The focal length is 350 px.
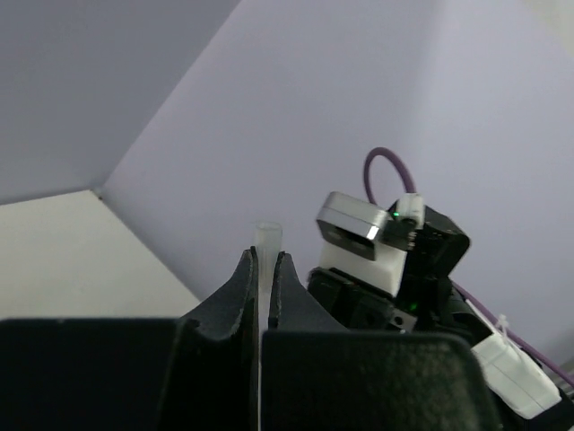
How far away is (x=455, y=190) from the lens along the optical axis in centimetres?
70.4

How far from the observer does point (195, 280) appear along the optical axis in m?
0.86

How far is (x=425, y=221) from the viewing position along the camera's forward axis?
0.928ft

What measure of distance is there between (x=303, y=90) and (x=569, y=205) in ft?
1.86

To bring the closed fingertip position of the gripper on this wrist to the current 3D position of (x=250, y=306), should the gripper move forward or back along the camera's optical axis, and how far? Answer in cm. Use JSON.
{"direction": "back", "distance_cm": 6.0}

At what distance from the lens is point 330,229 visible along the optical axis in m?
0.23

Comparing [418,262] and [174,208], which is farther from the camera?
[174,208]

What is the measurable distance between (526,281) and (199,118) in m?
0.77

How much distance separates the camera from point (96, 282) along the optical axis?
2.098 feet

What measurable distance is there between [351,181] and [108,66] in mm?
491

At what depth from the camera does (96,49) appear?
523 mm

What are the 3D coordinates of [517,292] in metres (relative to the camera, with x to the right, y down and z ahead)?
(0.483, 0.155, 0.723)

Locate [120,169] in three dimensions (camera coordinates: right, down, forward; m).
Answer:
(-0.396, -0.116, 0.839)

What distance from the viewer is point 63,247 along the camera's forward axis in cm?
64.2

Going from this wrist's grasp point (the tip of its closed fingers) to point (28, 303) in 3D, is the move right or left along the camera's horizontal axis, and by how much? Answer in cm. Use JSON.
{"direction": "left", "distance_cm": 38.2}

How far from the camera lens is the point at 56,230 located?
657 mm

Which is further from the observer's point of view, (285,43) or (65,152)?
(285,43)

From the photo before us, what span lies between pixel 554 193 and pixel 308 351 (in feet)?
2.71

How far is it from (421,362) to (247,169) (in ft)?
2.50

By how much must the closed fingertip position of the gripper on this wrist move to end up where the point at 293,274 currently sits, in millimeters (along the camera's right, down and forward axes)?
(9, 1, -35)

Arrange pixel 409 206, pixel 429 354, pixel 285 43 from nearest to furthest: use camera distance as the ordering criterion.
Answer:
pixel 429 354, pixel 409 206, pixel 285 43

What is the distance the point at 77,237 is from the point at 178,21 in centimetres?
44.7

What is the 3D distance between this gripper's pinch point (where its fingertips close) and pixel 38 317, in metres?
0.54

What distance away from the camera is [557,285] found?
70.6 centimetres

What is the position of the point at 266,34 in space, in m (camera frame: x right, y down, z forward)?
(-0.038, -0.373, 0.712)

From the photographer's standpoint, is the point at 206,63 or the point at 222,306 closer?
the point at 222,306

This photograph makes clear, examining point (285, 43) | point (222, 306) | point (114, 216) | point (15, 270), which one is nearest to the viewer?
point (222, 306)
